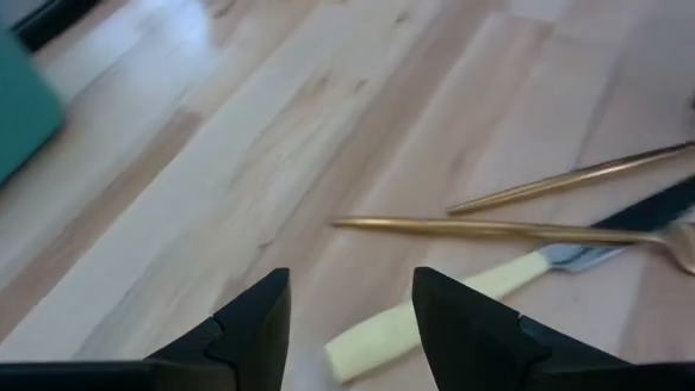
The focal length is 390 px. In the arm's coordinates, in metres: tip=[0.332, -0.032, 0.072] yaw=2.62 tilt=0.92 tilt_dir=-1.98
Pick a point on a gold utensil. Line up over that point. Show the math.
Gold utensil: at (606, 168)
Where the gripper would land: (366, 351)
Gap right in the image ~ 0.135 m
Gap up in the image ~ 0.090 m
Image right, in the arm's axes = (cos(yaw), sin(yaw)) = (cos(2.62), sin(2.62)) = (-0.867, 0.498)
Image up, in the arm's axes = (-sin(yaw), cos(yaw)) = (-0.498, -0.867)
Move = gap right * image right + gap up * image up = 0.135 * (-0.867, 0.498) + 0.090 * (-0.498, -0.867) = (-0.162, -0.011) m
Goal = tip + move = (0.332, -0.032) + (-0.162, -0.011) = (0.170, -0.043) m
Length of the move = sqrt((-0.162)**2 + (-0.011)**2) = 0.162 m
Lined up to begin with (within 0.02 m)? 0.162 >= 0.02, so no
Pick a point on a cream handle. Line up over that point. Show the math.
Cream handle: at (383, 337)
Where the gripper would land: (366, 351)
Gap right in the image ~ 0.008 m
Gap up in the image ~ 0.007 m
Image right, in the arm's axes = (cos(yaw), sin(yaw)) = (cos(2.62), sin(2.62)) = (-0.867, 0.498)
Image up, in the arm's axes = (-sin(yaw), cos(yaw)) = (-0.498, -0.867)
Move = gap right * image right + gap up * image up = 0.008 * (-0.867, 0.498) + 0.007 * (-0.498, -0.867) = (-0.010, -0.002) m
Goal = tip + move = (0.332, -0.032) + (-0.010, -0.002) = (0.322, -0.034) m
Length of the move = sqrt((-0.010)**2 + (-0.002)**2) = 0.010 m
Lined up to begin with (within 0.02 m)? 0.010 < 0.02, so yes
